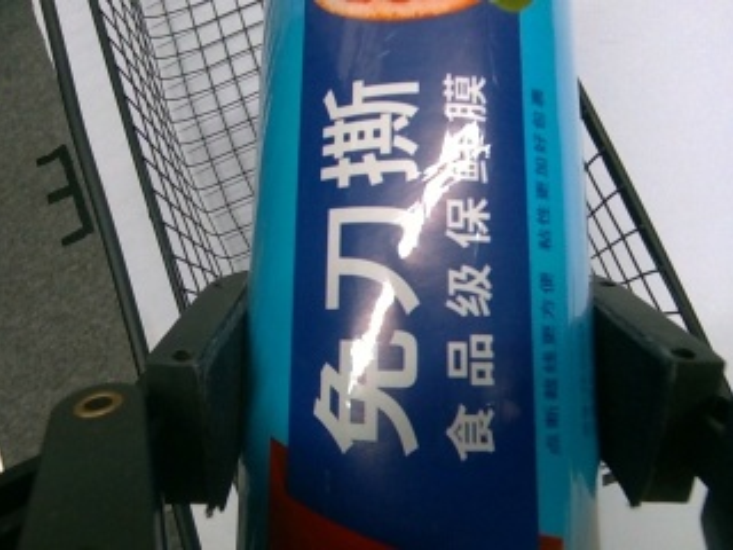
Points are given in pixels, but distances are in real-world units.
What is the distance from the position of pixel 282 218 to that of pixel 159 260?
0.198 m

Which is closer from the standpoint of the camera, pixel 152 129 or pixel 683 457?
pixel 683 457

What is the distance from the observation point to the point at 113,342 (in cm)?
93.2

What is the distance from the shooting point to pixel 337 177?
0.230 feet

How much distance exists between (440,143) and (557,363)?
0.034 metres

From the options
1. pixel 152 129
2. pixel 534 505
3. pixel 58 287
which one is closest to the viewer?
pixel 534 505

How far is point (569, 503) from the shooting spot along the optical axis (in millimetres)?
64

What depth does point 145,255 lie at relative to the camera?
24.9 centimetres

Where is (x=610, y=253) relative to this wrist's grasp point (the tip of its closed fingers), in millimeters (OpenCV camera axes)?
(103, -17, 114)

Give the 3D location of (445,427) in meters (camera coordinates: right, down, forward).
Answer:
(0.010, 0.019, 0.063)

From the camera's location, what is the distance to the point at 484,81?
2.78 inches

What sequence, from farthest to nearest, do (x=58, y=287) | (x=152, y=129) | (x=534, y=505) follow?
(x=58, y=287) → (x=152, y=129) → (x=534, y=505)

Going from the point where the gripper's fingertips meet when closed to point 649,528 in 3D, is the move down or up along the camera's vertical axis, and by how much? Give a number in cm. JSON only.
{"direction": "down", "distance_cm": 9.9}

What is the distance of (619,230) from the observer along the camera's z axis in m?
0.226

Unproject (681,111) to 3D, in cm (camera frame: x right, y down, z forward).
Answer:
(14.7, -7.7, 23.4)

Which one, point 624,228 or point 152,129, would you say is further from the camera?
point 624,228

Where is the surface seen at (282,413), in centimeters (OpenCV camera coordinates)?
(-1.2, 1.9, 6.8)

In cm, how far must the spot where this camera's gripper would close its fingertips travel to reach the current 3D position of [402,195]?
4.9

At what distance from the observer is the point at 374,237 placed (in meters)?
0.067

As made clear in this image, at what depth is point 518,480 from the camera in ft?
0.205

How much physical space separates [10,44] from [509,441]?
4.607 feet

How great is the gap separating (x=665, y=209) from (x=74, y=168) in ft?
3.572

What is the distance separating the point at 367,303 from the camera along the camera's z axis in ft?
0.217

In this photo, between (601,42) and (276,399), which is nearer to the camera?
(276,399)

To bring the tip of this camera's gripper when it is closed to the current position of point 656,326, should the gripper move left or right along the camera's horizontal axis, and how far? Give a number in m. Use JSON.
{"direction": "right", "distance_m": 0.037}
